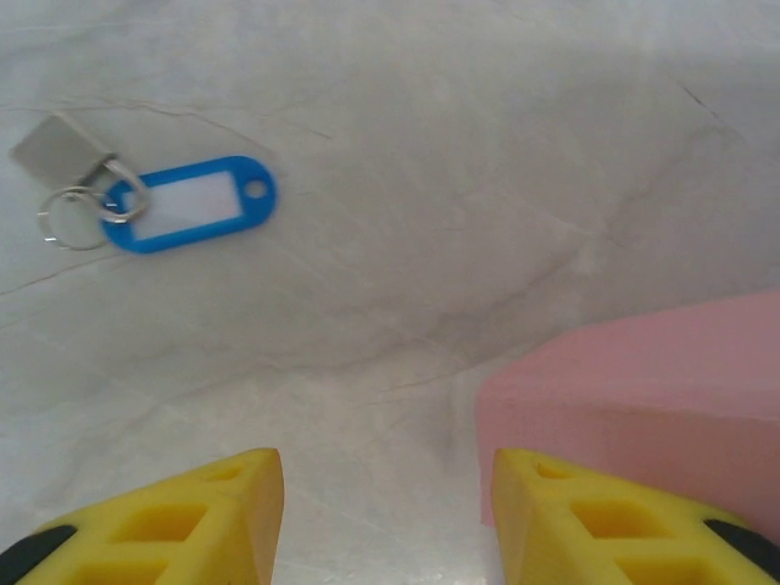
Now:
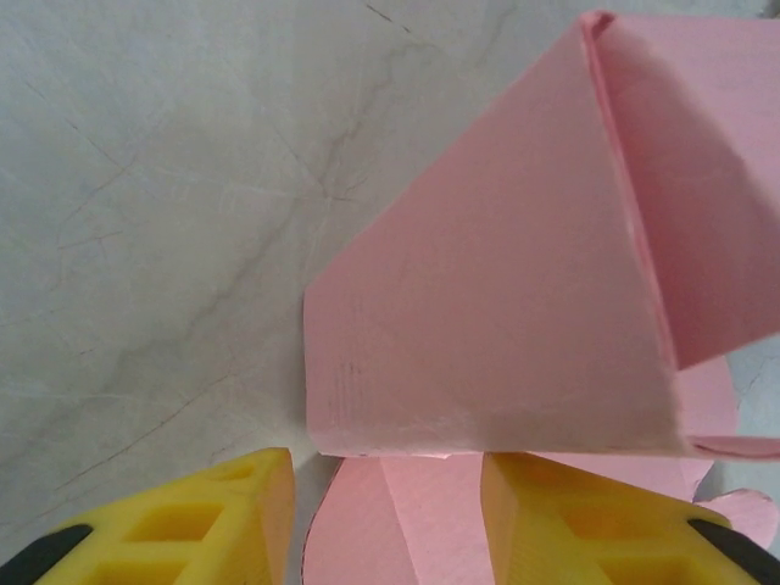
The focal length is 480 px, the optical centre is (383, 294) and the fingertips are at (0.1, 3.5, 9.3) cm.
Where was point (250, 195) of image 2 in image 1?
[554, 225]
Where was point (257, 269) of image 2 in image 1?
[544, 283]
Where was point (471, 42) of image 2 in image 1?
[773, 133]
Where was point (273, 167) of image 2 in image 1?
[577, 207]
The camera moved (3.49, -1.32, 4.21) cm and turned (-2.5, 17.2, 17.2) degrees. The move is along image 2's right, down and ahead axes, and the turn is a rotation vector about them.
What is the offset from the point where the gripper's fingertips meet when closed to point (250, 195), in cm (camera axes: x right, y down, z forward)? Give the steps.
Same point in image 1: (554, 225)
Lens distortion: small
Corrected for the turn = (554, 225) rotated by (2.5, -17.2, -17.2) degrees = (377, 183)
Parallax in x = 377 - 250 = 127 px
Pixels from centre = 377 - 383 = -6 px
Depth = (focal length * move right - pixels from centre * move ahead) / parallax = (480 * 3.49 - (-6) * 4.21) / 127 = (1675.2 - (-25.26)) / 127 = 1700.46 / 127 = 13.4 cm
Right of the camera = (x - centre x) * depth / focal length = (250 - 383) * 13.4 / 480 = -3.7 cm
Down from the camera = (y - centre y) * depth / focal length = (195 - 294) * 13.4 / 480 = -2.8 cm
Offset = (right, down, depth) - fingertips = (-3.7, -2.8, 13.4) - (0.1, 3.5, 9.3) = (-3.8, -6.3, 4.1) cm
Between the fingers? no
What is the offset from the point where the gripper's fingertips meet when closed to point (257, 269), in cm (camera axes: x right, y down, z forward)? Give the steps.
Same point in image 1: (544, 283)
Lens distortion: small
Corrected for the turn = (544, 283) rotated by (2.5, -17.2, -17.2) degrees = (384, 239)
Parallax in x = 384 - 257 = 127 px
Pixels from centre = 384 - 383 = 1 px
Depth = (focal length * move right - pixels from centre * move ahead) / parallax = (480 * 3.49 - 1 * 4.21) / 127 = (1675.2 - 4.21) / 127 = 1670.99 / 127 = 13.2 cm
Right of the camera = (x - centre x) * depth / focal length = (257 - 383) * 13.2 / 480 = -3.5 cm
Down from the camera = (y - centre y) * depth / focal length = (269 - 294) * 13.2 / 480 = -0.7 cm
Offset = (right, down, depth) - fingertips = (-3.5, -0.7, 13.2) - (0.1, 3.5, 9.3) = (-3.6, -4.2, 3.9) cm
Between the fingers? no
